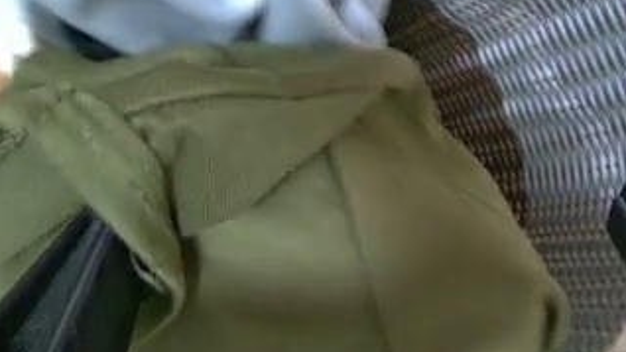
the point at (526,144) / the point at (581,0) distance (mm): 160
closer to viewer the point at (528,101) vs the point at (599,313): point at (599,313)
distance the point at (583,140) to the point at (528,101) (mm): 63
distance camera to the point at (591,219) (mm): 569
